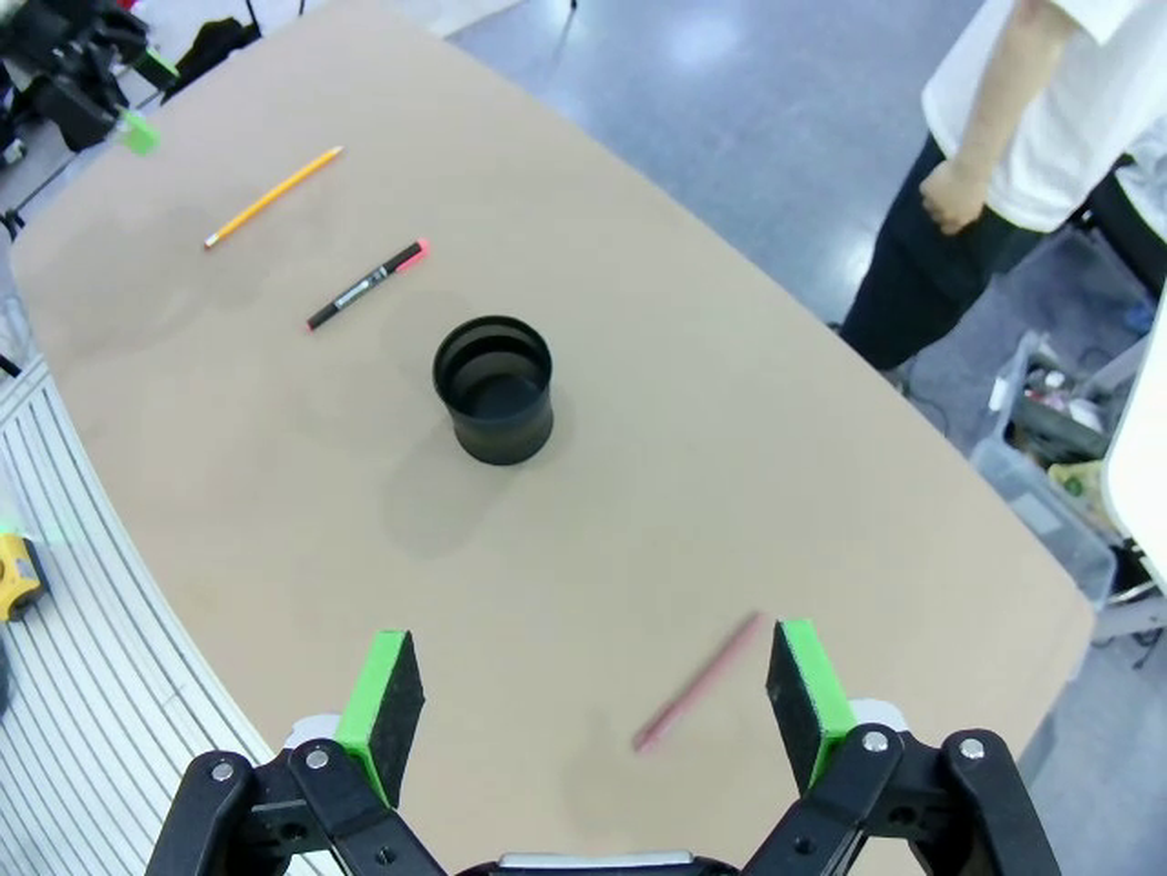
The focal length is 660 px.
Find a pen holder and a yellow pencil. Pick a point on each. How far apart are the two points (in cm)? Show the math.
Pen holder: pixel (493, 364), depth ≈ 51.3 cm
Yellow pencil: pixel (310, 168), depth ≈ 62.2 cm
Offset across the image ≈ 32.1 cm
Depth offset = 62.2 - 51.3 = 10.9 cm
Total distance = √(offset across the image² + depth offset²) = √(32.1² + 10.9²) = 33.9 cm
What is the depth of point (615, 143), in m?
1.865
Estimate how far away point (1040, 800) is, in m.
1.284
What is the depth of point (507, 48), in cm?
201.8
